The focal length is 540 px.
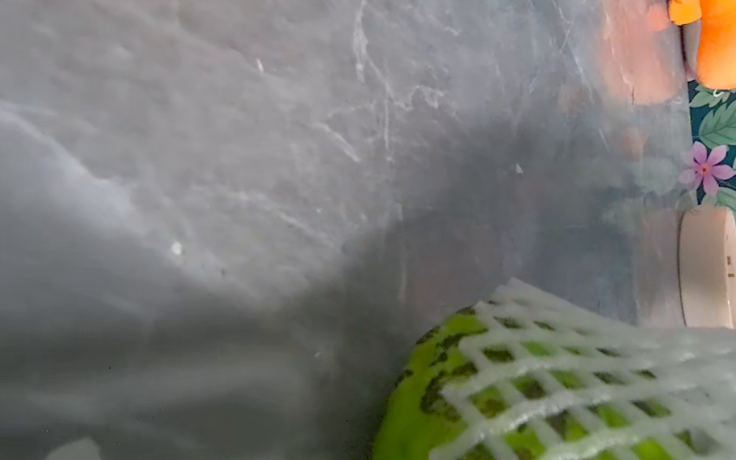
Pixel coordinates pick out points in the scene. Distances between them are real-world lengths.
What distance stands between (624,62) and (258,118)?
0.317 meters

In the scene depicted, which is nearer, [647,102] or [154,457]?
[154,457]

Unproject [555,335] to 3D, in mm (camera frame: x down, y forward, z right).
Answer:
(24, 124, 45)

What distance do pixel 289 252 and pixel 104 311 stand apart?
0.128ft

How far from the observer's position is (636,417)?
98mm

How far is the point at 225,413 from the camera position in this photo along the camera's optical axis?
0.113 m

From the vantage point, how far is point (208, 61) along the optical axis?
4.57 inches

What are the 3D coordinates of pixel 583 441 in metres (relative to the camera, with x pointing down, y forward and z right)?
(0.038, 0.097, 0.041)

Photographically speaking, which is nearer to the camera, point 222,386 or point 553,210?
point 222,386

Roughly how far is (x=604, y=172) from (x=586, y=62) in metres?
0.061

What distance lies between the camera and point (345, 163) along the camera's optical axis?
0.142m

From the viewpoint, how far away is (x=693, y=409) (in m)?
0.099

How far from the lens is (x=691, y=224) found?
470 millimetres

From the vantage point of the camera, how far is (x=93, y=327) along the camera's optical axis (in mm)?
97

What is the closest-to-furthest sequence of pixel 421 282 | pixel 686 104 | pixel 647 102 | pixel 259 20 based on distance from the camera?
pixel 259 20 < pixel 421 282 < pixel 647 102 < pixel 686 104

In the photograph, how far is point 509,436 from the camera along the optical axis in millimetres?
100

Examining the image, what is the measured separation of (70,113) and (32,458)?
0.050 metres

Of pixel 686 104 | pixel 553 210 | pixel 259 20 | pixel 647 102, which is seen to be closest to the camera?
pixel 259 20

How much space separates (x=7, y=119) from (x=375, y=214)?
81 millimetres

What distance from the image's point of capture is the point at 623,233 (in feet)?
1.071

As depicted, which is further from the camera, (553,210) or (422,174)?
(553,210)

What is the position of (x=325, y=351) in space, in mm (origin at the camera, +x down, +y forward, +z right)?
(27, 133, -9)

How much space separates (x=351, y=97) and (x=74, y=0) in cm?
6.4
